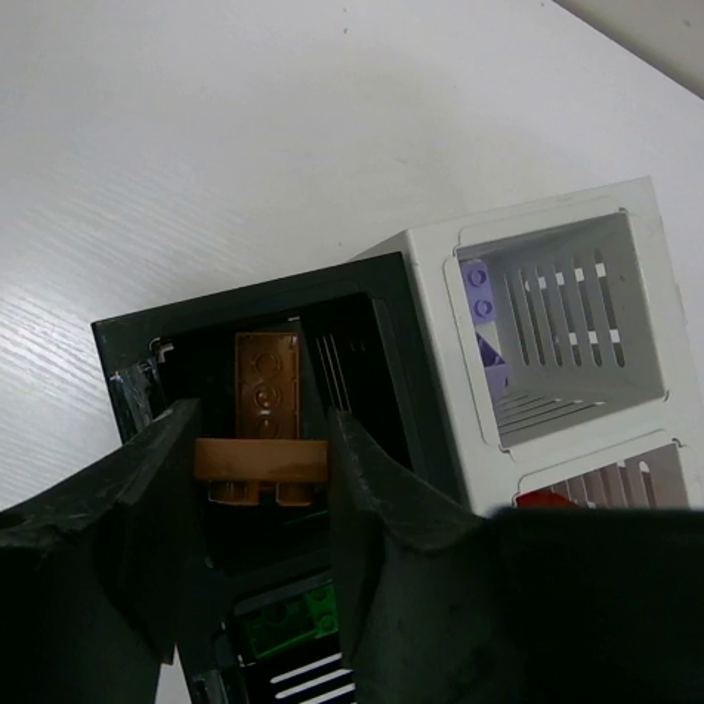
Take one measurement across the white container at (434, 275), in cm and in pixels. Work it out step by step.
Real span ≈ 10.2 cm
Edge pixels: (504, 209), (564, 481)
Span in the image = √((564 − 504)² + (481 − 209)²) = 279 px
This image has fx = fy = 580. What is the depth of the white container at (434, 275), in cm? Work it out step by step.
Depth = focal length × real span ÷ span in the image = 580 × 10.2 ÷ 279 = 21.2 cm
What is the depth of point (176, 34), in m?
0.32
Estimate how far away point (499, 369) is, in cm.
28.9
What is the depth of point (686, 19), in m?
0.33
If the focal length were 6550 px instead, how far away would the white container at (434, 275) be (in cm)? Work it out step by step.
Depth = focal length × real span ÷ span in the image = 6550 × 10.2 ÷ 279 = 239.5 cm
